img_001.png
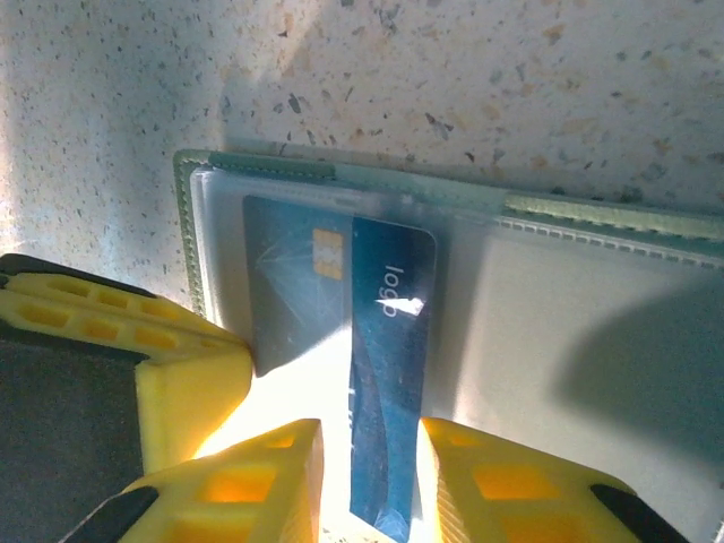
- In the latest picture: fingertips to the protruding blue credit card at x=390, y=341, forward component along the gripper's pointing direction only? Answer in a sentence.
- I'd say 0.014 m.
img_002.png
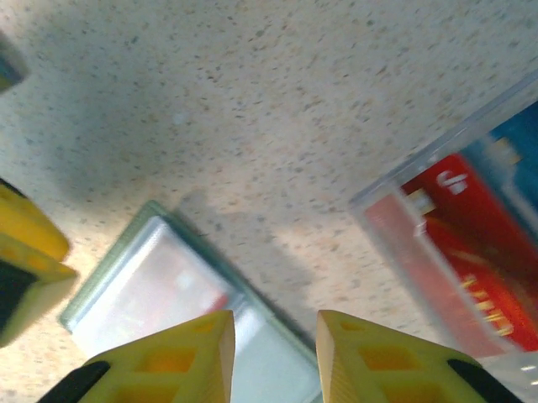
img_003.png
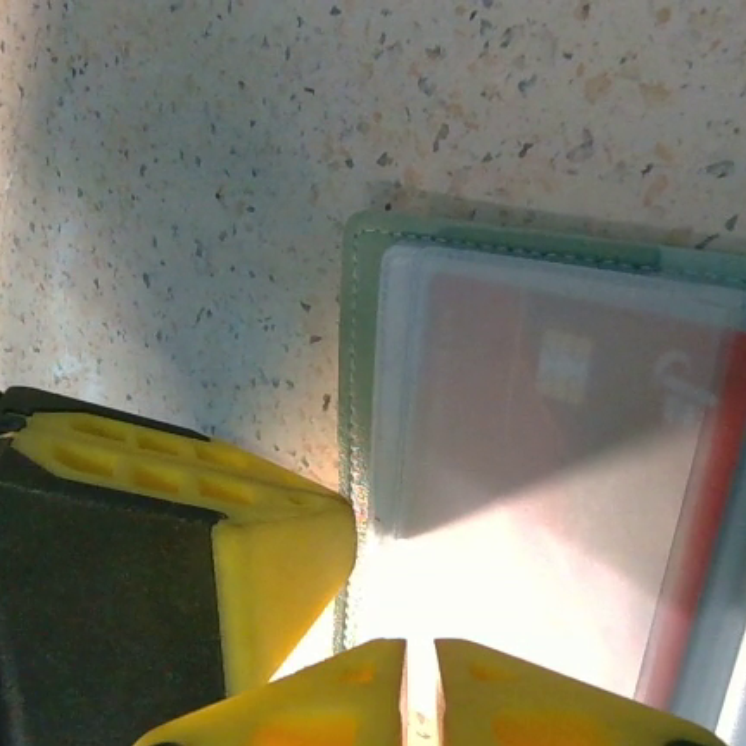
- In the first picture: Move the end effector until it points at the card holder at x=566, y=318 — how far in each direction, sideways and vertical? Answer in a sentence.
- Slide 0.034 m right and 0.032 m up.
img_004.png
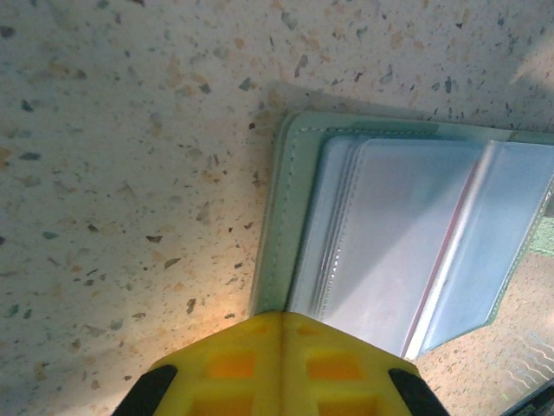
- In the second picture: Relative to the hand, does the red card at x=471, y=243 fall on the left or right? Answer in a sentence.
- It's right for the red card at x=471, y=243.
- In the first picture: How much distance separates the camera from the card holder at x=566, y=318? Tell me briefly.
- 0.076 m or so.
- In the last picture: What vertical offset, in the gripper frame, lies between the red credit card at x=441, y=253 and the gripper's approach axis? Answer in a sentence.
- I'd say 0.003 m up.
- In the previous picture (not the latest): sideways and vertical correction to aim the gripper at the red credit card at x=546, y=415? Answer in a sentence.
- The offset is 0.022 m right and 0.021 m up.
